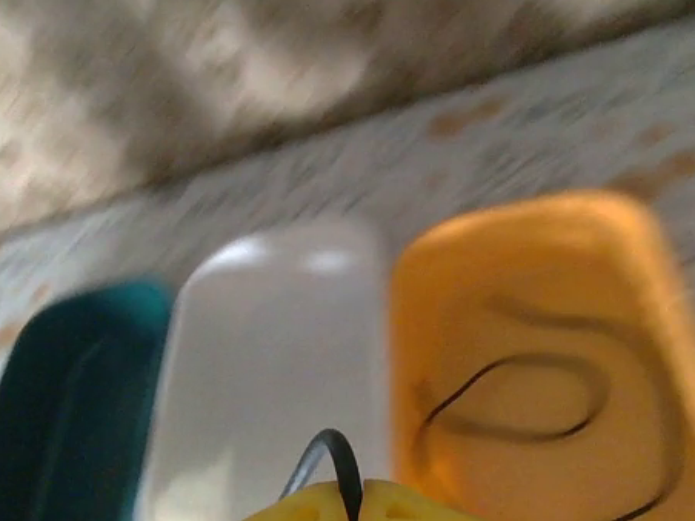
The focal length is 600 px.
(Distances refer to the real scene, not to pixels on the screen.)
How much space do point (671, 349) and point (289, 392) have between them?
0.256m

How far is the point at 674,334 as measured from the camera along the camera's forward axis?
0.323 m

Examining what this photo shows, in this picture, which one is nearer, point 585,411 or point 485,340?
point 585,411

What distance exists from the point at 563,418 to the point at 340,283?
202mm

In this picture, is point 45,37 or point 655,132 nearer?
point 655,132

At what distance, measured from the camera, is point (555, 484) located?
33.8 centimetres

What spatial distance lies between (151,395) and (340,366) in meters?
0.138

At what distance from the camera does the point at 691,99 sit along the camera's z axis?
46.7cm

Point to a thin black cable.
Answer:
(343, 460)

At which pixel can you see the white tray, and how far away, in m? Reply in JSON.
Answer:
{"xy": [271, 365], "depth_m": 0.466}

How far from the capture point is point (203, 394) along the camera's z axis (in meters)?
0.459

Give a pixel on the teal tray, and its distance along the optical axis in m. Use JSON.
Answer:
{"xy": [65, 443], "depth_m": 0.501}

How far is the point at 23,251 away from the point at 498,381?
58.6 centimetres

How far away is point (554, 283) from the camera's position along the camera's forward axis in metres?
0.413

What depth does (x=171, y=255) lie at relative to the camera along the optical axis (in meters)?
0.597

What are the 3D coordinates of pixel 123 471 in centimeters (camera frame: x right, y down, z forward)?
(-17.5, 16.5, 46.0)

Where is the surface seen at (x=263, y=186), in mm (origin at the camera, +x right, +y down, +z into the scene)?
(-84, -73, 603)

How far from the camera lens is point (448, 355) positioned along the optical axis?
0.410m

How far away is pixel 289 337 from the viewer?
474mm

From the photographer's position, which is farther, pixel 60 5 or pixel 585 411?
pixel 60 5
